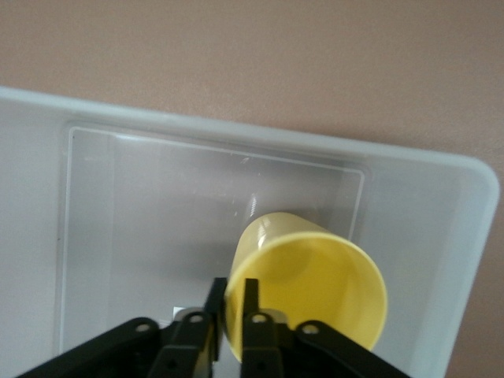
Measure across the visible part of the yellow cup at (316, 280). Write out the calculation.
Physical size ≈ 7.5 cm
Edges: (225, 289), (381, 275)
Apparent size = √((381 − 225)² + (289 − 275)²) = 157 px
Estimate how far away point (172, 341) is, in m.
0.101
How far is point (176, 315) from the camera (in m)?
0.131
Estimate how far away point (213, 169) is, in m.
0.219
